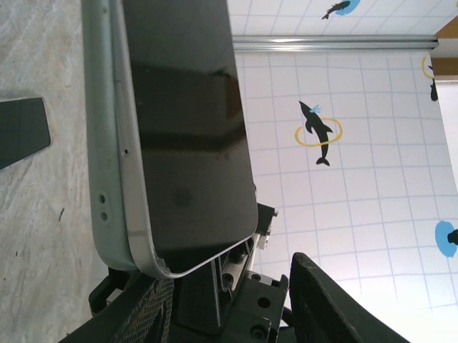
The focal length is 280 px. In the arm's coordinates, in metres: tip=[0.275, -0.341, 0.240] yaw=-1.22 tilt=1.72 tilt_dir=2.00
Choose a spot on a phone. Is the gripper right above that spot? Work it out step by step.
Phone: at (24, 128)
Spot straight below the gripper: (204, 272)
Error right in the image ≈ -0.298 m
Error up in the image ≈ 0.013 m
Image right, in the arm's axes = (cos(yaw), sin(yaw)) = (cos(-1.22), sin(-1.22)) = (0.344, -0.939)
Image up, in the arm's axes = (-sin(yaw), cos(yaw)) = (0.939, 0.344)
Move = error right × image right + error up × image up = -0.298 × (0.344, -0.939) + 0.013 × (0.939, 0.344) = (-0.090, 0.284) m
Target = tip + move = (0.275, -0.341) + (-0.090, 0.284) = (0.185, -0.057) m
Length of the move = √((-0.090)² + 0.284²) = 0.298 m
Lined up (within 0.02 m)? 0.298 ≥ 0.02, so no
